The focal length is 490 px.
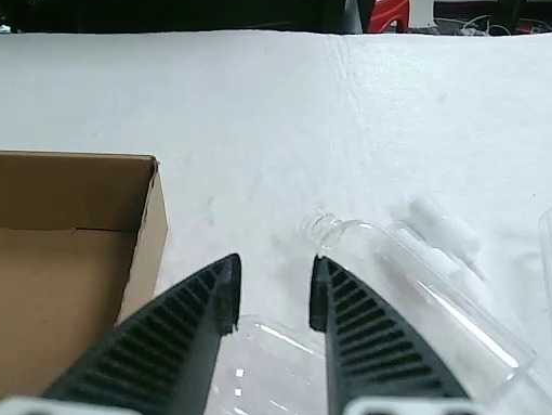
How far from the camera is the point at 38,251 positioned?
25.7 centimetres

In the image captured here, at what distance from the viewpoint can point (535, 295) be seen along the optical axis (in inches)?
9.79

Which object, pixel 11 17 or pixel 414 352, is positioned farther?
pixel 11 17

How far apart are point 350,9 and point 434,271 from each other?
1.681 ft

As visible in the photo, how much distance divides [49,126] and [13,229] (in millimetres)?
99

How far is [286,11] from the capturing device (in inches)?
25.79

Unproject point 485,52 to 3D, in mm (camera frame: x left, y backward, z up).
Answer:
(-174, -406, 129)

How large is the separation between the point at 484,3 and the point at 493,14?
6.8 centimetres

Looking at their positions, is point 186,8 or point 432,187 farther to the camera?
point 186,8

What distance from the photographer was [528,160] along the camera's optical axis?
316mm

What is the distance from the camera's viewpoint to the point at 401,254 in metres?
0.264

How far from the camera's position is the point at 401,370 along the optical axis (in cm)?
9.1

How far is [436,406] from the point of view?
0.077 meters

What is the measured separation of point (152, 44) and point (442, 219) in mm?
282

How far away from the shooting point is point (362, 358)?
94mm

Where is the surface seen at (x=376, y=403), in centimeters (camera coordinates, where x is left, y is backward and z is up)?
(-1.5, -7.7, -3.0)

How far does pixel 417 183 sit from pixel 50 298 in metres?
0.214

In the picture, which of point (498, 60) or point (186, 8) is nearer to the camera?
point (498, 60)

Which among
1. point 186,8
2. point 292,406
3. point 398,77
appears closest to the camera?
point 292,406

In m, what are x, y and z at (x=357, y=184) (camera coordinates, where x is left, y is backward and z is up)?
(-0.050, -0.299, 0.014)

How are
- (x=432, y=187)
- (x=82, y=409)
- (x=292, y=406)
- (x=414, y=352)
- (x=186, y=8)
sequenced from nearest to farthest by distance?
(x=82, y=409)
(x=414, y=352)
(x=292, y=406)
(x=432, y=187)
(x=186, y=8)

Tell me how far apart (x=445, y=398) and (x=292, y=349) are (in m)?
0.148

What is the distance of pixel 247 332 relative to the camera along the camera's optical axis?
23.2 centimetres
